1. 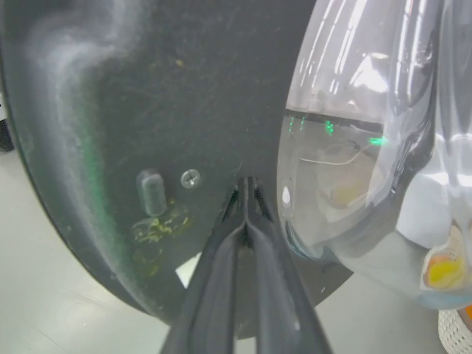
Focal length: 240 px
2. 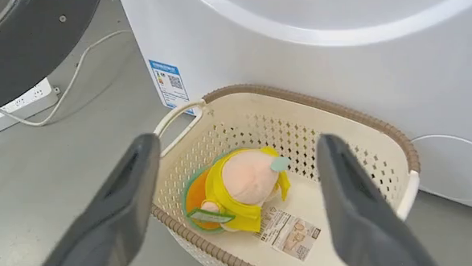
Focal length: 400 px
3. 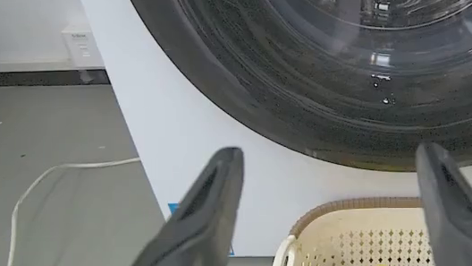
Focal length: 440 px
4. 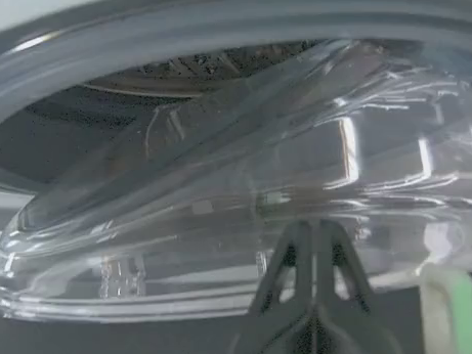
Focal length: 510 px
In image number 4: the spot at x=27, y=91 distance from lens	0.158 m.
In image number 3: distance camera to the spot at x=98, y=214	0.835 m.
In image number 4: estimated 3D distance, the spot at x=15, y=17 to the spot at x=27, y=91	0.034 m.
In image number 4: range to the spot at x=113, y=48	0.141 m.
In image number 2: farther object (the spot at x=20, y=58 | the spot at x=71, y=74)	The spot at x=71, y=74.
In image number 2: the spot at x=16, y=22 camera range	0.451 m.
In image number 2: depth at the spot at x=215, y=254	0.394 m.
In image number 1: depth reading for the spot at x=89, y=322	0.604 m.
